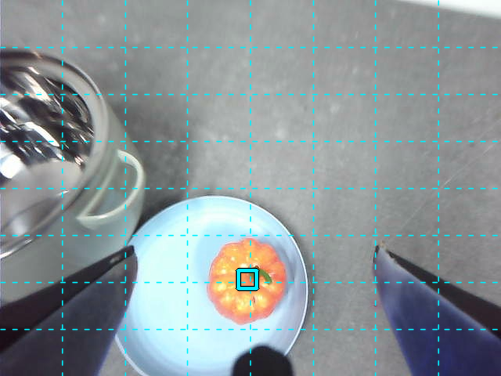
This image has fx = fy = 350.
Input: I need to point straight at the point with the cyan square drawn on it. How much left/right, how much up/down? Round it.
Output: Left: 0.01 m, down: 0.13 m
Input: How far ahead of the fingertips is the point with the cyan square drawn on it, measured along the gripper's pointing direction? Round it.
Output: Around 0.16 m
